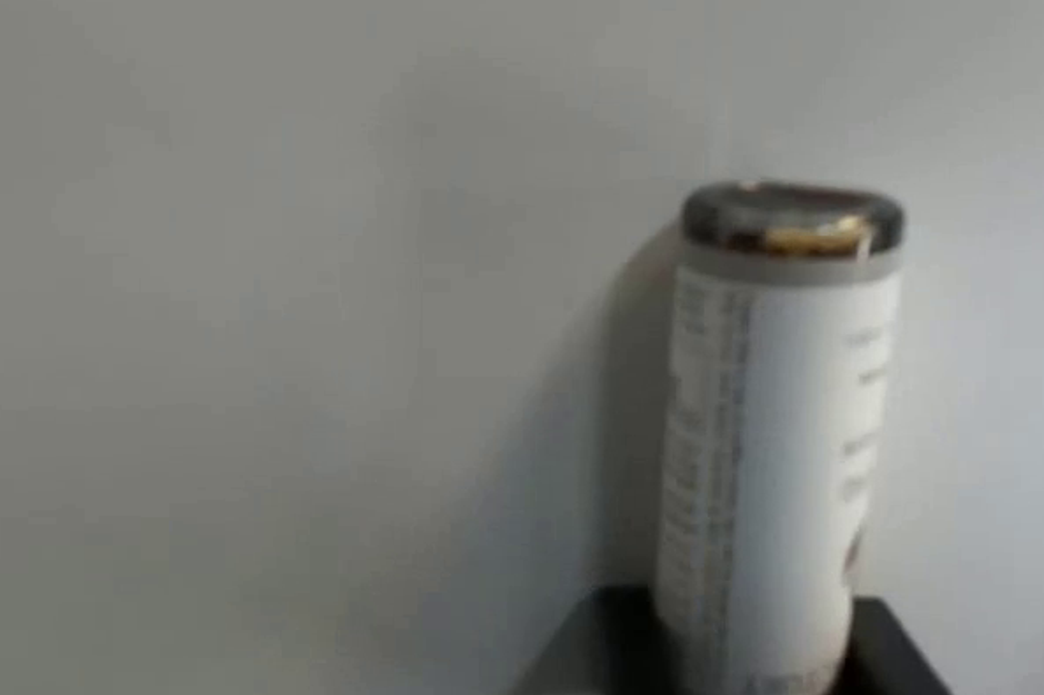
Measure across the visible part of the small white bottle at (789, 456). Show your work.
True size ≈ 2.4 cm
Edge pixels: (665, 446), (874, 464)
Size in pixels = sqrt((874 - 665)^2 + (464 - 446)^2) = 210 px
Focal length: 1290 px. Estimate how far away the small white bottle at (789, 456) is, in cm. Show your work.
Depth = focal length * true size / size in pixels = 1290 * 2.4 / 210 = 14.7 cm
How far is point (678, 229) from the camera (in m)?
0.15
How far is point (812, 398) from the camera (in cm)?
13.9
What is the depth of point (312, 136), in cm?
14.2
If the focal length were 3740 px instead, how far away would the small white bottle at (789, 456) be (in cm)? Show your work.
Depth = focal length * true size / size in pixels = 3740 * 2.4 / 210 = 42.7 cm
